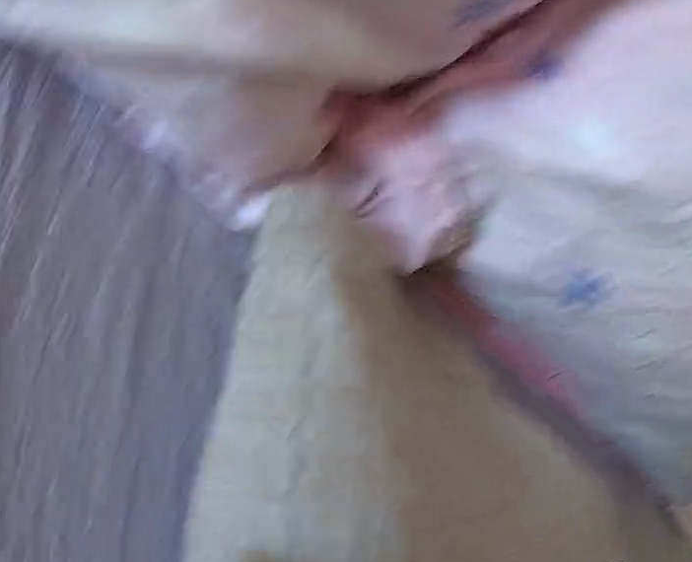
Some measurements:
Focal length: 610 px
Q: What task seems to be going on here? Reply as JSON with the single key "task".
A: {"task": "handling or arranging fabric"}
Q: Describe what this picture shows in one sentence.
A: A blurry close-up shows pale pinkish fabric with small blue marks gathered beside a plain beige cloth, with a greyish wood-grain surface on the left.
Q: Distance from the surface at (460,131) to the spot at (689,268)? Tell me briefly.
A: That's roughly 0.107 meters.
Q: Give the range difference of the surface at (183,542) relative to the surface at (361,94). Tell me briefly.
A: Looks like -0.069 meters.
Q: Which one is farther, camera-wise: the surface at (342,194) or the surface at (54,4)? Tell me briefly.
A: It's the surface at (342,194).
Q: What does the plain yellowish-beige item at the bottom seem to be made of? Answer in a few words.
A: Woven fabric or cloth
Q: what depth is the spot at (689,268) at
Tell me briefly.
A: About 0.220 meters from the camera.
